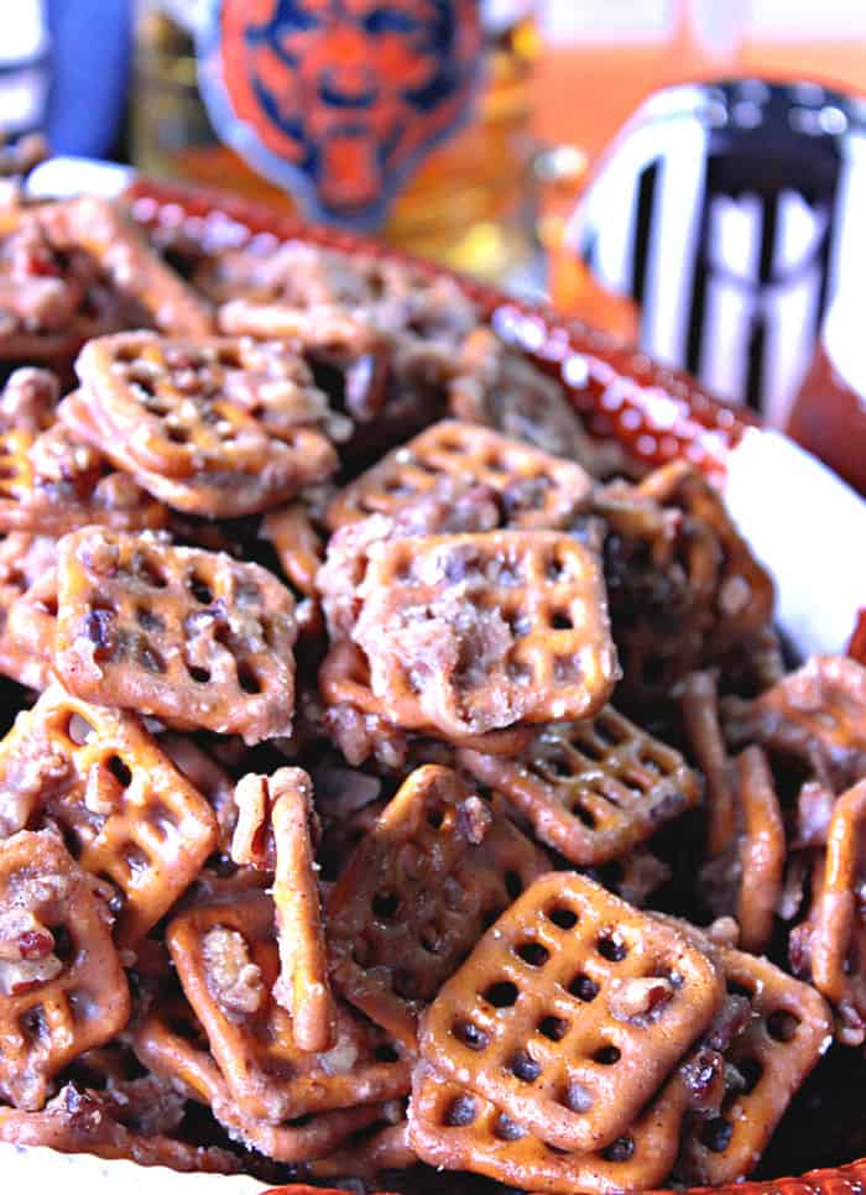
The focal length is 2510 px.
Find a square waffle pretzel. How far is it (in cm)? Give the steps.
Location: (569, 1012)
Endpoints: (441, 1071), (700, 953)
Size in pixels = sqrt((700 - 441)**2 + (1071 - 953)**2) = 285 px
True size ~ 2.8 cm
Depth = focal length * true size / size in pixels = 2510 * 2.8 / 285 = 24.7 cm
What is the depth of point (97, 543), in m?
0.265
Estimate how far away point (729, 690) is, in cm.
30.6
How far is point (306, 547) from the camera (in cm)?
28.2
